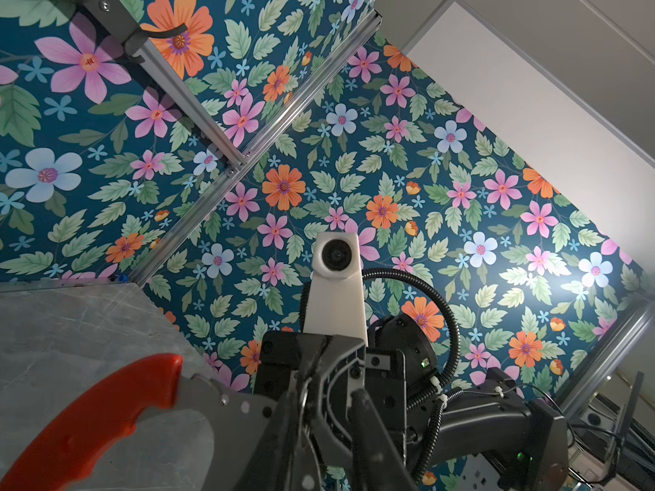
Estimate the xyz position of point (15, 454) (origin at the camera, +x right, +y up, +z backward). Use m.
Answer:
(-0.331, -0.208, -0.285)

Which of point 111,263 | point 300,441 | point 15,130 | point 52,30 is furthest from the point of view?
point 111,263

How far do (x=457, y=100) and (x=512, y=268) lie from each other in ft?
1.50

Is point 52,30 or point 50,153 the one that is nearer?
point 52,30

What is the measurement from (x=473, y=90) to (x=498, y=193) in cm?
30.2

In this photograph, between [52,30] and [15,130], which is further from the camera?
[15,130]

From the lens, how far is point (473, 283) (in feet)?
2.41

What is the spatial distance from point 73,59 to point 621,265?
1184 millimetres

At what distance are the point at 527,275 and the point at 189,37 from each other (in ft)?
2.90

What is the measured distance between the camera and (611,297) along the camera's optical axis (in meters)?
0.73

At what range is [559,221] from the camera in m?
0.74

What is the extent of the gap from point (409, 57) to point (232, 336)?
91.5 cm

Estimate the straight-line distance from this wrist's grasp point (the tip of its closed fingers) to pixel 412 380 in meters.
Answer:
0.19

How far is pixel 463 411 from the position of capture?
30.4 centimetres

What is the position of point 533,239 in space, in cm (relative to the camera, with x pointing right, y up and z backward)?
(55.2, 1.4, -74.0)

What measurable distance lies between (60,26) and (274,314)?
0.61 meters

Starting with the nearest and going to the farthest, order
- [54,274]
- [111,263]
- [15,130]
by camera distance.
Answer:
1. [15,130]
2. [54,274]
3. [111,263]

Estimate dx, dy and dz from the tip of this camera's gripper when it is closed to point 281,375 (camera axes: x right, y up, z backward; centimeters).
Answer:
(-3.0, -3.1, -9.3)

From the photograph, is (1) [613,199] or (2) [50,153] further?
(1) [613,199]

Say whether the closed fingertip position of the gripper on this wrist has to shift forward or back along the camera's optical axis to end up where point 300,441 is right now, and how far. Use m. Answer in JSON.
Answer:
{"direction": "back", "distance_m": 0.019}

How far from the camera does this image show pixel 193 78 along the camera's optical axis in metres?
0.47

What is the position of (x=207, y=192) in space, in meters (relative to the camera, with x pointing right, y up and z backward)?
(-0.322, 0.132, -0.735)

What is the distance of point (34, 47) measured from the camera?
0.29 meters

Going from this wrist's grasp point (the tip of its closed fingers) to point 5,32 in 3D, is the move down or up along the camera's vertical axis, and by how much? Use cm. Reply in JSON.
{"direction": "up", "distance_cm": 25.0}

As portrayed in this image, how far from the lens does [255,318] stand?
73.7 cm

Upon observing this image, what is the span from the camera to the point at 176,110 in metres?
0.49

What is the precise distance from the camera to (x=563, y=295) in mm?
729
